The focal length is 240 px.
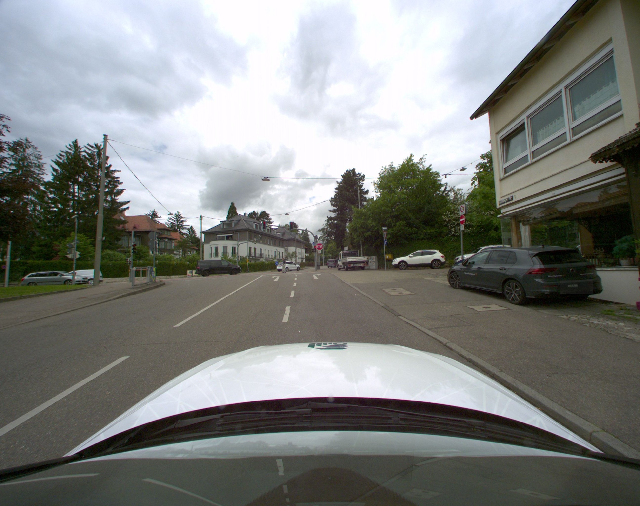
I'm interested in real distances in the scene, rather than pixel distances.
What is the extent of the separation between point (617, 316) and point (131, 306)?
1275 centimetres

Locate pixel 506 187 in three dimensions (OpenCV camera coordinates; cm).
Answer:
(701, -241, 921)

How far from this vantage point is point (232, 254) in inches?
2151

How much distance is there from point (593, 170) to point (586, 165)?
215 mm

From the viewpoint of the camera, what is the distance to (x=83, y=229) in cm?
4203

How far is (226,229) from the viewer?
56.3 metres

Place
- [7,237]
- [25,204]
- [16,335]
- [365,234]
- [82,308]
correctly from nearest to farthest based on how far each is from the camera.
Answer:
1. [16,335]
2. [82,308]
3. [7,237]
4. [25,204]
5. [365,234]

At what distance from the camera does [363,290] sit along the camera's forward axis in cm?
962

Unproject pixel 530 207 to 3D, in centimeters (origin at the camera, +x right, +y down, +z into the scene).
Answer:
(700, -146, 812)

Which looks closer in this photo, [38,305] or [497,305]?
[497,305]

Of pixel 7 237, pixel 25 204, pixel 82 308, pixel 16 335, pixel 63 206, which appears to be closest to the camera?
pixel 16 335

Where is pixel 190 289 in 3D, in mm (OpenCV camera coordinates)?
(-6780, 1890, 12074)

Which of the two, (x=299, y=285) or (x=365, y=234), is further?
(x=365, y=234)

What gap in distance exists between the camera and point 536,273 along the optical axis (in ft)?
18.4

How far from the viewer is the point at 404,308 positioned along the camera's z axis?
6.39 metres

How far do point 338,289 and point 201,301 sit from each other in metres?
5.16

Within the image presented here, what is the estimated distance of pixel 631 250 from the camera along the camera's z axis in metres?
4.83

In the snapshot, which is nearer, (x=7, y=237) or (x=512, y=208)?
(x=512, y=208)

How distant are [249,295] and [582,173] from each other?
35.4ft

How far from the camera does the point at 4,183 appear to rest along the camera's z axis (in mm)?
10454

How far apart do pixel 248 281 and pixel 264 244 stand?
48.2 metres

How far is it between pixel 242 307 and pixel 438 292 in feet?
20.9

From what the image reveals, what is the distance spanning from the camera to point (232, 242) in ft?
179
